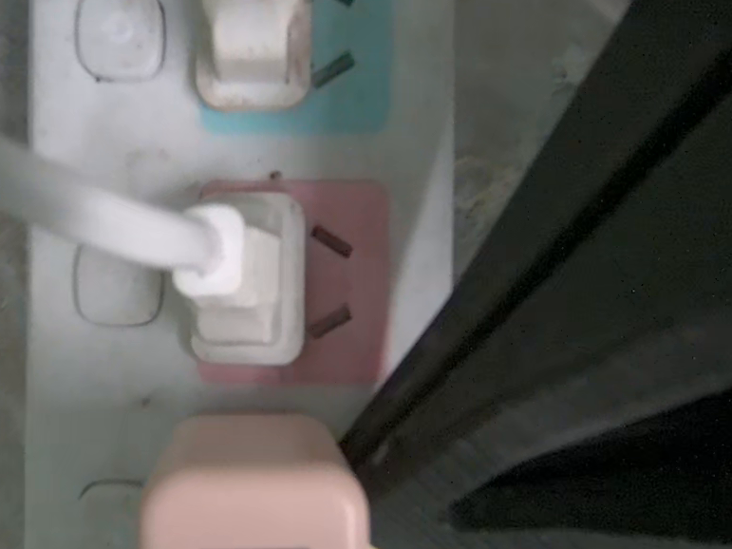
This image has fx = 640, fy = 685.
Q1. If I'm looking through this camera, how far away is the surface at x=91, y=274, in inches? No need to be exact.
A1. About 4 in from the camera.

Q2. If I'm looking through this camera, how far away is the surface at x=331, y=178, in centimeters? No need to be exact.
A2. The camera is 12 cm from the surface at x=331, y=178.

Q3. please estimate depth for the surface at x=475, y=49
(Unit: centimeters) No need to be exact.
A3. Its depth is about 15 cm.

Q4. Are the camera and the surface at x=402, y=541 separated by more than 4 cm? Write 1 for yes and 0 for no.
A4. 1

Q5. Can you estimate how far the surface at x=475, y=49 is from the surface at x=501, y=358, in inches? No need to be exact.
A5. My estimate is 3 in.

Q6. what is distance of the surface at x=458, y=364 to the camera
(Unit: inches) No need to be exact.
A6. About 3 in.

